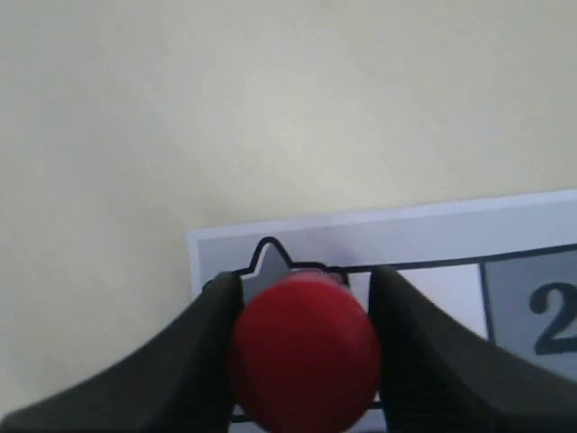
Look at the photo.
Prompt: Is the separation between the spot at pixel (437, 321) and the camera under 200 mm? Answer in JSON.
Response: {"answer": true}

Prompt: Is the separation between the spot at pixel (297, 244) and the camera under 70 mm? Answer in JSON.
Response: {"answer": false}

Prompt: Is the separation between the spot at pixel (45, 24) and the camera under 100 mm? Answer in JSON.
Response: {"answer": false}

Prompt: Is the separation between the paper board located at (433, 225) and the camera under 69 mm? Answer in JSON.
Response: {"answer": false}

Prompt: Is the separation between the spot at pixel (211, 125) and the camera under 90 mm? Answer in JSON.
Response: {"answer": false}

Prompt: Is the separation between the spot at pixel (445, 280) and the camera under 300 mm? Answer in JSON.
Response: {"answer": true}

